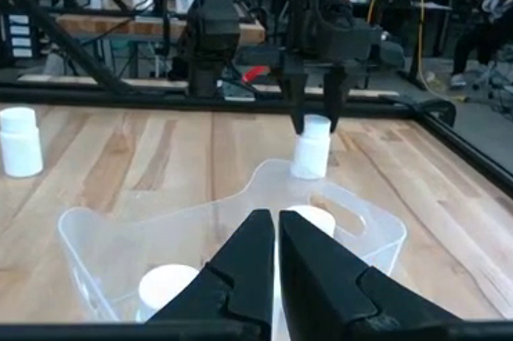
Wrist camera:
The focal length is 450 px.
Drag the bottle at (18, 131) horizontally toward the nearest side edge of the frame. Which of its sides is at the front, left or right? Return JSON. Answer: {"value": "left"}
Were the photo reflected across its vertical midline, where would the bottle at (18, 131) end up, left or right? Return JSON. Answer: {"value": "right"}
